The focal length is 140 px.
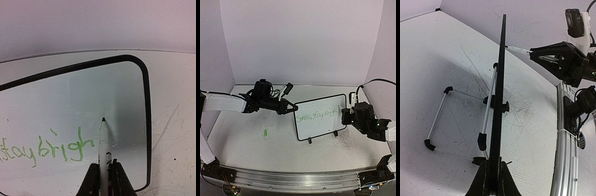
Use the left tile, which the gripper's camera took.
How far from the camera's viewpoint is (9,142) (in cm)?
15.1

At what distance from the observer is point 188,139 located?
0.247 m

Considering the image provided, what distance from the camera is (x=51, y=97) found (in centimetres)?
13.3

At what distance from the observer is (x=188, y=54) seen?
442 mm

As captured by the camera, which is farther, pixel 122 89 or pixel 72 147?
pixel 72 147

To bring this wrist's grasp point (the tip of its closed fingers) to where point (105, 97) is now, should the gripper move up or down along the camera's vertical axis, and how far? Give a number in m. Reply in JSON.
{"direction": "up", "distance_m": 0.053}

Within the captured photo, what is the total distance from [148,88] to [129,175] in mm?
123

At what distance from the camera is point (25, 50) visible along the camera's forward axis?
64.7 centimetres

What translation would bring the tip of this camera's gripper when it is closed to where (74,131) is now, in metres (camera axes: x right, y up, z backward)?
(-0.032, 0.017, -0.053)

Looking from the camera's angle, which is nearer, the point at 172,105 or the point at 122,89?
the point at 122,89

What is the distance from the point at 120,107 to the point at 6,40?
2.535 ft

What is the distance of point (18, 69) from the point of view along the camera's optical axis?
1.807ft

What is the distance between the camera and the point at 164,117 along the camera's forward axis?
0.294 metres

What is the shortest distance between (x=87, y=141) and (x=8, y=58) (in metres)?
0.822

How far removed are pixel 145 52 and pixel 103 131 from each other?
425mm

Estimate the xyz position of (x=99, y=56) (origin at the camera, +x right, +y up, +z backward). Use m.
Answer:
(0.004, 0.152, -0.497)

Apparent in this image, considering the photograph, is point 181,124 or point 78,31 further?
point 78,31

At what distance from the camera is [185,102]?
1.013ft

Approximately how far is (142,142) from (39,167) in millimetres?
139

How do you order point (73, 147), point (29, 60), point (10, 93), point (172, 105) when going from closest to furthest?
point (10, 93) < point (73, 147) < point (172, 105) < point (29, 60)

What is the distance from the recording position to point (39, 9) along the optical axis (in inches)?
18.10

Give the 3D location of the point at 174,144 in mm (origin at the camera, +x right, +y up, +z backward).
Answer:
(158, -96, -248)

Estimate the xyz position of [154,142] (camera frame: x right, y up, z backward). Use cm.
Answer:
(11.6, -9.1, -26.2)

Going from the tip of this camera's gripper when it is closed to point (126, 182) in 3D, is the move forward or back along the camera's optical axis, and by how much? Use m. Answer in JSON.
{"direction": "back", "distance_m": 0.027}

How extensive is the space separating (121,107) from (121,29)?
1.454 feet

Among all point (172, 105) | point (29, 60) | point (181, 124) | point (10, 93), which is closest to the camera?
point (10, 93)

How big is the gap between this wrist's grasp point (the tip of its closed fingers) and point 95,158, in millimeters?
70
